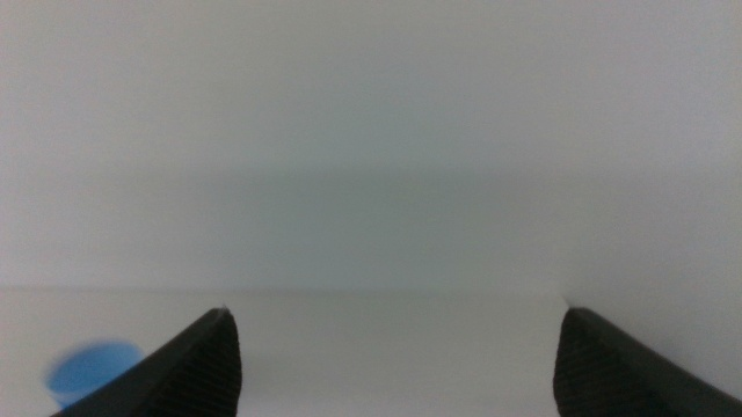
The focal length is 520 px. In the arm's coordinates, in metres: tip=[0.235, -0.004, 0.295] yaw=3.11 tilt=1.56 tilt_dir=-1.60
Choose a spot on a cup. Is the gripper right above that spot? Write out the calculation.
Cup: pixel (92, 370)
Where the gripper would land: below the image
Error right in the image ~ -0.255 m
Error up in the image ~ 0.279 m
Image right, in the arm's axes = (cos(yaw), sin(yaw)) = (cos(3.11), sin(3.11)) = (-1.000, 0.032)
Image up, in the arm's axes = (-sin(yaw), cos(yaw)) = (-0.032, -1.000)
Move = error right * image right + error up * image up = -0.255 * (-1.000, 0.032) + 0.279 * (-0.032, -1.000) = (0.246, -0.287) m
New position = tip + move = (0.235, -0.004) + (0.246, -0.287) = (0.481, -0.291) m
Distance to move = sqrt(0.246**2 + (-0.287)**2) = 0.378 m
Lined up (within 0.02 m)? 0.378 >= 0.02, so no
